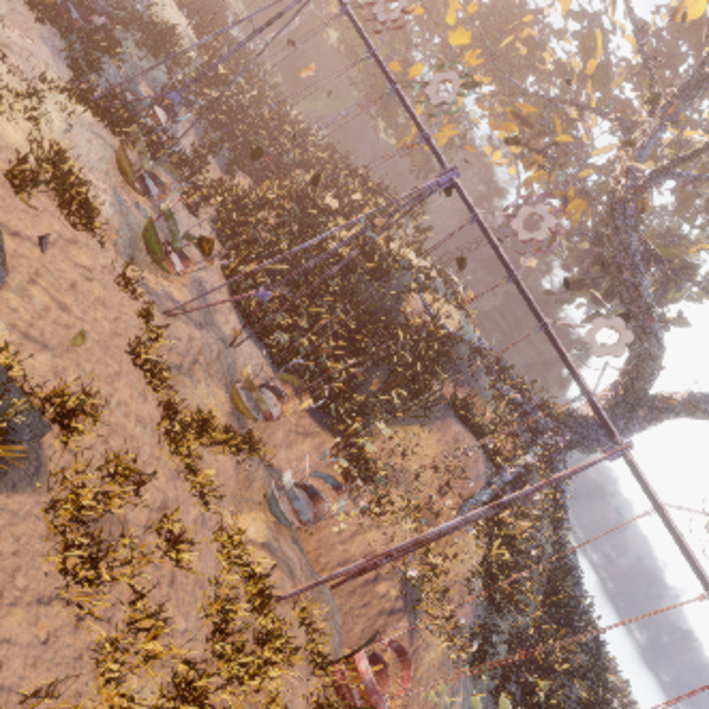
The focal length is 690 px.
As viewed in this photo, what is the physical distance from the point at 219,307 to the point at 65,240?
6262 millimetres

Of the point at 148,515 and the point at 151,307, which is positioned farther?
the point at 151,307

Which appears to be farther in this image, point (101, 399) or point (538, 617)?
point (538, 617)

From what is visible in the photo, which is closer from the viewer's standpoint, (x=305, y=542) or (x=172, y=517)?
(x=172, y=517)

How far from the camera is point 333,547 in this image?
16.1 meters

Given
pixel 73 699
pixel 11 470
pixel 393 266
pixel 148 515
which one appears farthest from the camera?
pixel 393 266

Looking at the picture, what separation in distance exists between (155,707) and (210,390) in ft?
27.2

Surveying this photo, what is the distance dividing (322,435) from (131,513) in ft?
32.5

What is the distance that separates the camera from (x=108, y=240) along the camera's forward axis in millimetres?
12836

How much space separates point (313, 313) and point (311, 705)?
37.3ft

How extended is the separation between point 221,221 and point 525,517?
43.8 feet

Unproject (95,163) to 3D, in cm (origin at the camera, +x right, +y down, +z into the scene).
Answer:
(-587, -428, 1490)

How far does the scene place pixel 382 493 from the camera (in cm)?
1883

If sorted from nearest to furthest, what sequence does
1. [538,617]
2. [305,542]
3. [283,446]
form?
[305,542] → [283,446] → [538,617]

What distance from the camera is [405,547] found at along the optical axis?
1254 centimetres

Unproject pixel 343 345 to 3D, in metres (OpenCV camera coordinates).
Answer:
(-0.42, -0.22, 19.80)

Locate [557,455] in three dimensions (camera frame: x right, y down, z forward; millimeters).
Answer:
(7312, 3786, 26638)

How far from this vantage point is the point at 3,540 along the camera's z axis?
6.54m

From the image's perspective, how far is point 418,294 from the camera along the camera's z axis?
2238 cm

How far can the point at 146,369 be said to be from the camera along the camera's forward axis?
38.0ft

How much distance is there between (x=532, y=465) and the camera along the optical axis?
79.9 ft

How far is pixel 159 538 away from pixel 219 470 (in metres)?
3.17

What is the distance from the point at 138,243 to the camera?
49.3ft
